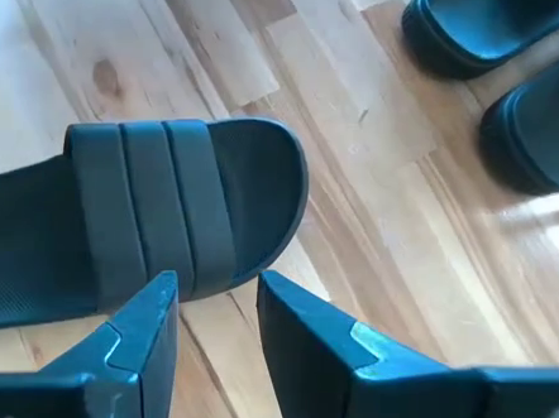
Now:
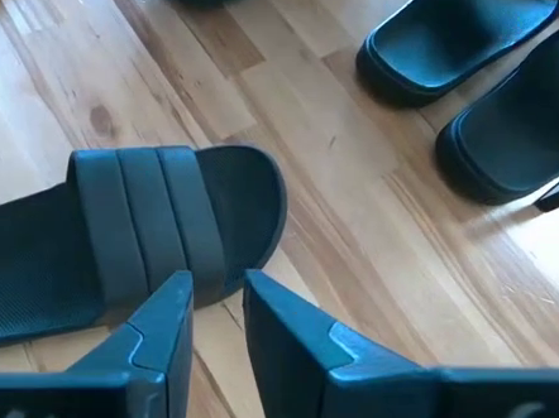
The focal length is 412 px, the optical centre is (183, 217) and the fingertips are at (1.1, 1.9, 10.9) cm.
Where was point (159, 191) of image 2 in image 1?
[166, 174]
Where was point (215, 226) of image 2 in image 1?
[226, 212]
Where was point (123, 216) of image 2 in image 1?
[123, 201]
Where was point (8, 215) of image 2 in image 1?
out of view
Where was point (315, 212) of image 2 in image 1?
[337, 197]
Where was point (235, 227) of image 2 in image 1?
[248, 214]
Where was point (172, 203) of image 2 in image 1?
[179, 188]
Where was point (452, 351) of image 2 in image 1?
[465, 353]
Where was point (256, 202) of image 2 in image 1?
[273, 188]
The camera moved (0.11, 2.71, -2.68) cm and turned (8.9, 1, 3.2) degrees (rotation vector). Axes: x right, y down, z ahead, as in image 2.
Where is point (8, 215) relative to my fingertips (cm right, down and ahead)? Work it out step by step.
Same point in image 1: out of view, so can't triangulate
Estimated depth: about 25.5 cm
Right of the camera = (x - centre x) * depth / focal length = (8 - 183) * 25.5 / 412 = -10.8 cm
Down from the camera = (y - centre y) * depth / focal length = (215 - 217) * 25.5 / 412 = -0.1 cm
Offset = (right, down, depth) - fingertips = (-10.8, -0.1, 25.5) - (1.1, 1.9, 10.9) = (-11.9, -2.0, 14.6) cm
Would the fingertips close on that exact spot? no
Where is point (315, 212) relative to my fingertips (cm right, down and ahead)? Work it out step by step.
Same point in image 1: (337, 197)
Lens distortion: small
With the camera's turn undone = (337, 197) rotated by (-8.9, -1, -3.2) degrees = (330, 253)
Disparity in y = 253 - 212 = 41 px
Pixels from centre = 253 - 217 = 36 px
Depth = (focal length * move down - pixels from centre * move ahead) / disparity = (412 * 2.71 - 36 * (-2.68)) / 41 = (1116.52 - (-96.48)) / 41 = 1213 / 41 = 29.6 cm
Right of the camera = (x - centre x) * depth / focal length = (315 - 183) * 29.6 / 412 = 9.5 cm
Down from the camera = (y - centre y) * depth / focal length = (212 - 217) * 29.6 / 412 = -0.4 cm
Offset = (right, down, depth) - fingertips = (9.5, -0.4, 29.6) - (1.1, 1.9, 10.9) = (8.4, -2.3, 18.7) cm
Would the fingertips close on that exact spot? no
